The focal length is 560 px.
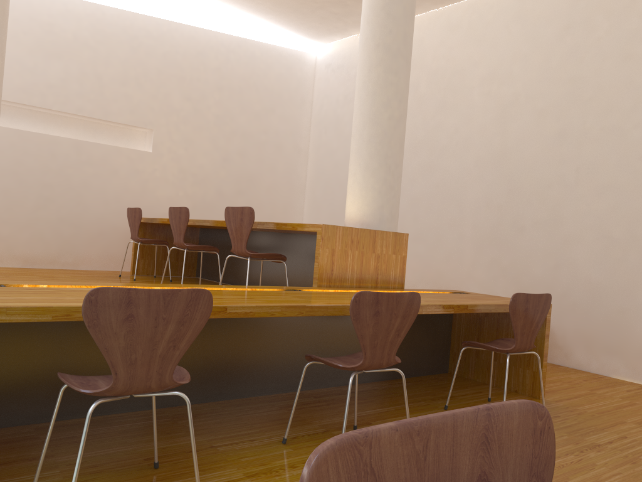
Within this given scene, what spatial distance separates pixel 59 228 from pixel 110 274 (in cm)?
76

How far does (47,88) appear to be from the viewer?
5.70 meters

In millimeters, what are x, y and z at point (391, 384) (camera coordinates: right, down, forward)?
(454, 922, 3576)

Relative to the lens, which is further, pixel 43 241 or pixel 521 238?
pixel 43 241

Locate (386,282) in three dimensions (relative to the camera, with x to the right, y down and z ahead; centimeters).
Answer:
(44, 28, 370)

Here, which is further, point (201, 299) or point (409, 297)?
point (409, 297)

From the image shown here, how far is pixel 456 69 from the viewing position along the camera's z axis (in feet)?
19.2

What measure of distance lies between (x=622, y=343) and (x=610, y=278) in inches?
20.3

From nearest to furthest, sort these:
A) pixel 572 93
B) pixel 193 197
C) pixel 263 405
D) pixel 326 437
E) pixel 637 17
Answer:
1. pixel 326 437
2. pixel 263 405
3. pixel 637 17
4. pixel 572 93
5. pixel 193 197

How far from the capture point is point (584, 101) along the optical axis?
15.5ft

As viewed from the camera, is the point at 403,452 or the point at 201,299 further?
the point at 201,299

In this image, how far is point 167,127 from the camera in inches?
256

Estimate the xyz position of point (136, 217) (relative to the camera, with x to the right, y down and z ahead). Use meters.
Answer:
(-1.76, -0.22, 5.30)

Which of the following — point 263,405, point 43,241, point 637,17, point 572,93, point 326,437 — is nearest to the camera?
point 326,437

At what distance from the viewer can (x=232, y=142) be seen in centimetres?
704

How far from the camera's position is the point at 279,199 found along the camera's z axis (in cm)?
753

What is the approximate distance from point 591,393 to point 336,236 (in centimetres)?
208

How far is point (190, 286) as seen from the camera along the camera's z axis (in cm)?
270

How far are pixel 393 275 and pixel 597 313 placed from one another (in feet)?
6.45

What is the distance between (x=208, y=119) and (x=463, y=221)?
10.9ft

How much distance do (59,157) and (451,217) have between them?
413cm

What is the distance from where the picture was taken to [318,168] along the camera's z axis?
24.9ft

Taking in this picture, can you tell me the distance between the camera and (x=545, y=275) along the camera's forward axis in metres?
4.90
